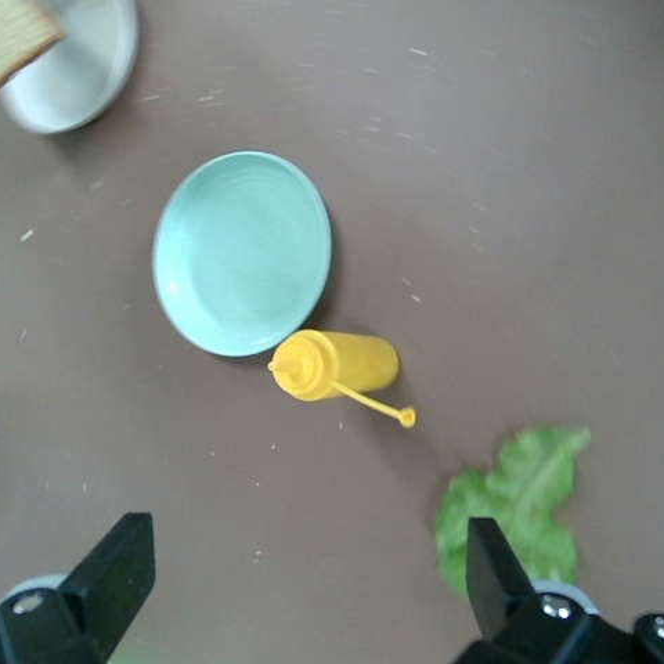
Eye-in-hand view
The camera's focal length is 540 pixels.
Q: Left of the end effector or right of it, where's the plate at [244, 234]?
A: Left.
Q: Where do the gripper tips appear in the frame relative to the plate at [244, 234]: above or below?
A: Below.
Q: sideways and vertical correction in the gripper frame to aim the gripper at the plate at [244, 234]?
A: 3.6 inches left; 4.6 inches up.
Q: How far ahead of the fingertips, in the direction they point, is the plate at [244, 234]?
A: Approx. 15.4 inches.
